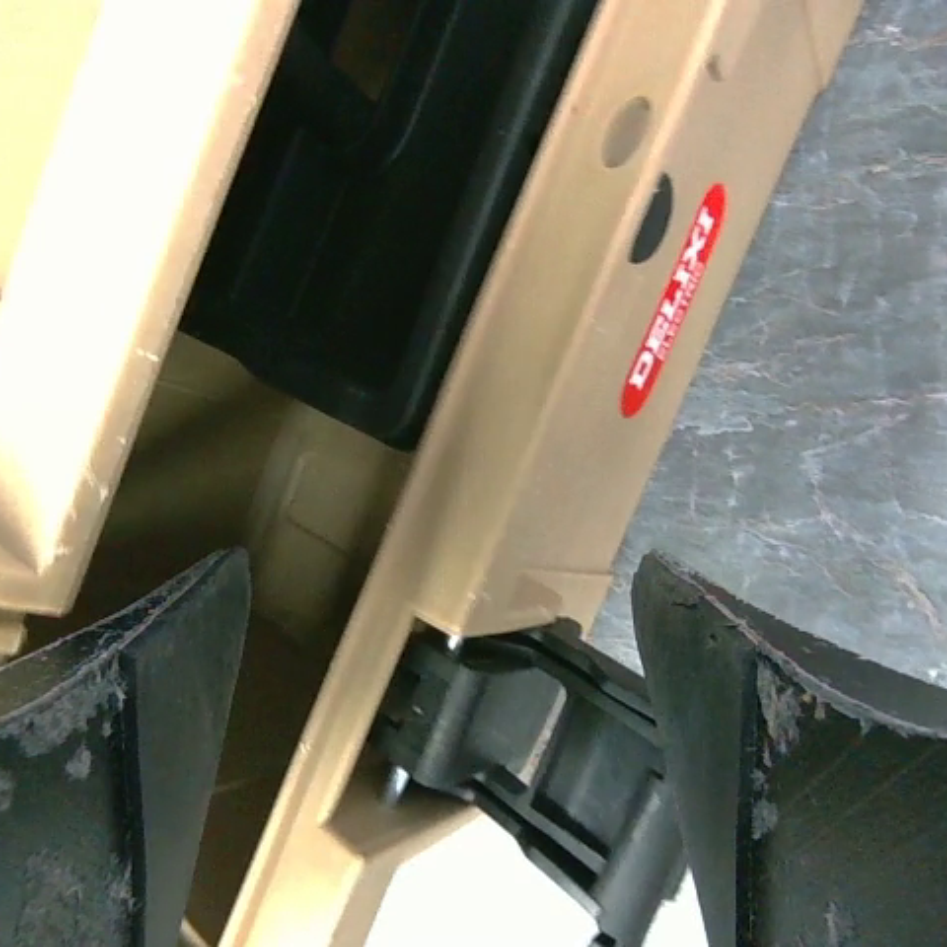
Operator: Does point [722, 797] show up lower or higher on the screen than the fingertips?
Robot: lower
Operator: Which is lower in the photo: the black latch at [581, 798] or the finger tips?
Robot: the black latch at [581, 798]
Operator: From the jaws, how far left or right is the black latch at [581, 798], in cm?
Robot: right by 3.0 cm
